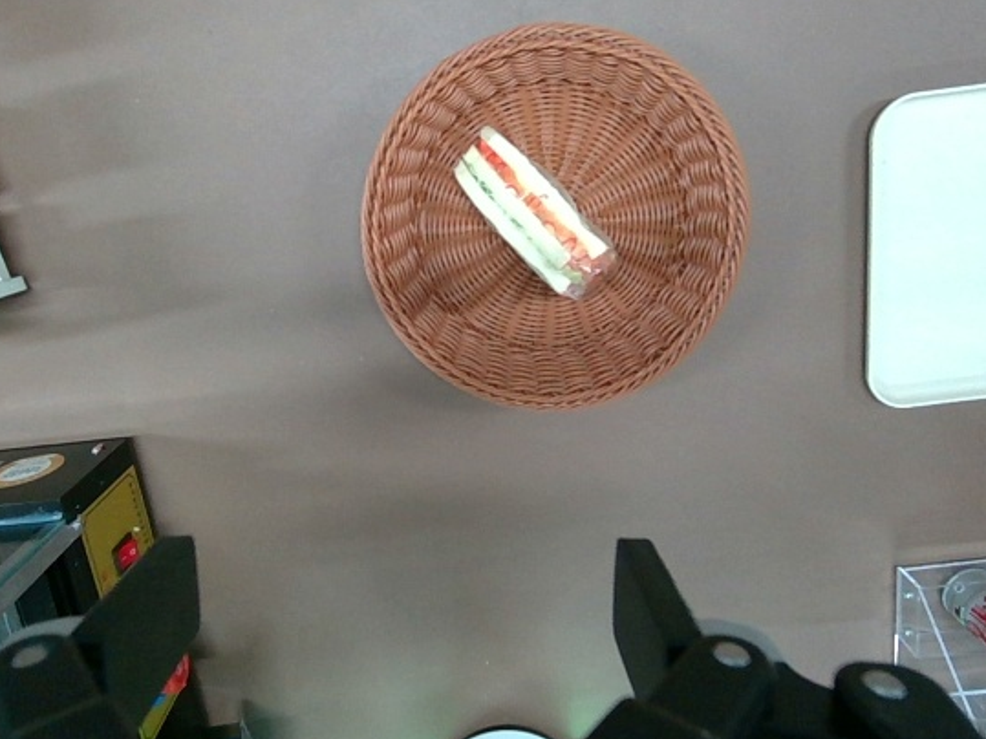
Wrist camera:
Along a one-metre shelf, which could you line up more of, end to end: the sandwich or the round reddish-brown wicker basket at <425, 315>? The sandwich.
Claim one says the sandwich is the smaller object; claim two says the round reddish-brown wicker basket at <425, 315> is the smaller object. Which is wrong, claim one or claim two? Claim two.
